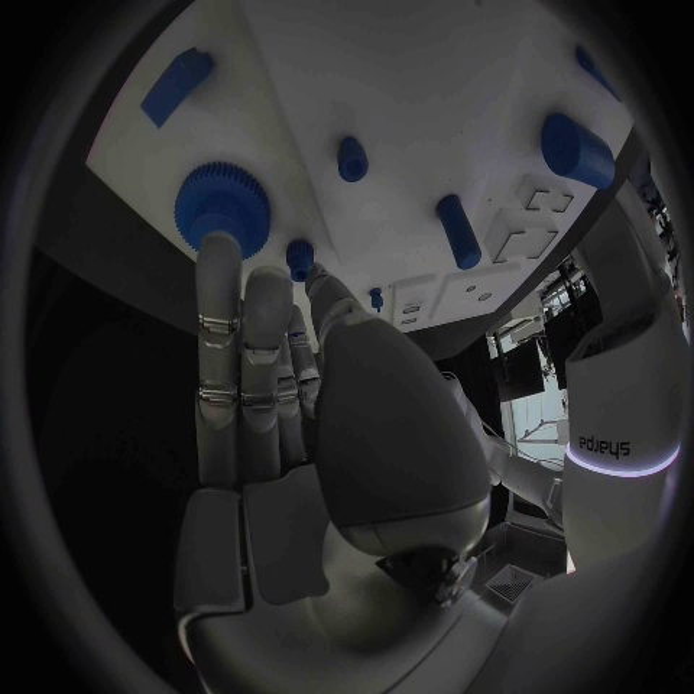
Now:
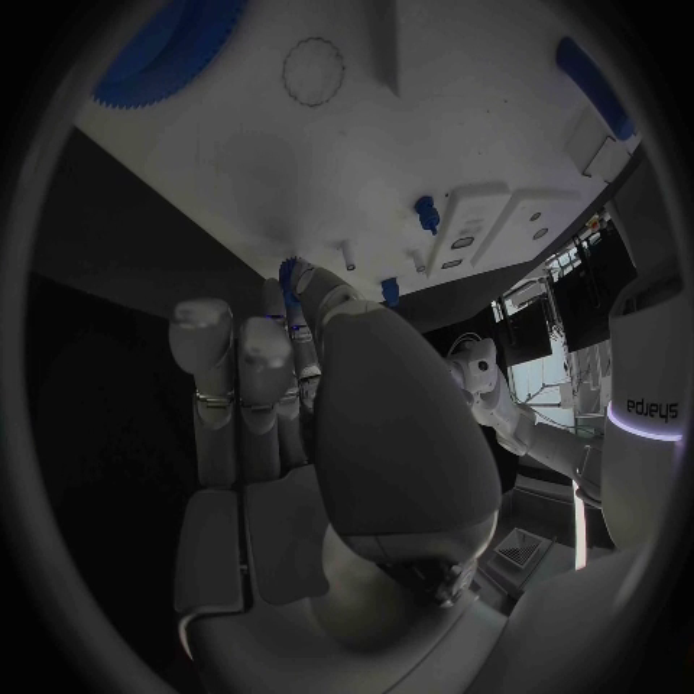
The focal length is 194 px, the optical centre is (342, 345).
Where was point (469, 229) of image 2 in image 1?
[412, 302]
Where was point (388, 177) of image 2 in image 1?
[346, 283]
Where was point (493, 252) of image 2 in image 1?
[443, 312]
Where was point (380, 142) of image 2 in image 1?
[338, 271]
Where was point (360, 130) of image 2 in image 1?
[326, 268]
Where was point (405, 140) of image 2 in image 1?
[352, 268]
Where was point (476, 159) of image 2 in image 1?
[404, 267]
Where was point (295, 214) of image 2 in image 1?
[295, 300]
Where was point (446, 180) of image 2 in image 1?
[385, 279]
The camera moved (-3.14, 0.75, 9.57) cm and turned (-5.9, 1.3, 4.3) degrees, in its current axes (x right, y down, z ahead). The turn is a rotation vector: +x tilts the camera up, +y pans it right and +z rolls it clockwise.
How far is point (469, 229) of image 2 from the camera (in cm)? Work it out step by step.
Same point in image 1: (412, 302)
Lens distortion: too large to triangulate
Depth by eye ≈ 13.9 cm
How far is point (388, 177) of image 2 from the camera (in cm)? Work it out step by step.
Same point in image 1: (346, 283)
Lens distortion: too large to triangulate
Depth by eye ≈ 9.6 cm
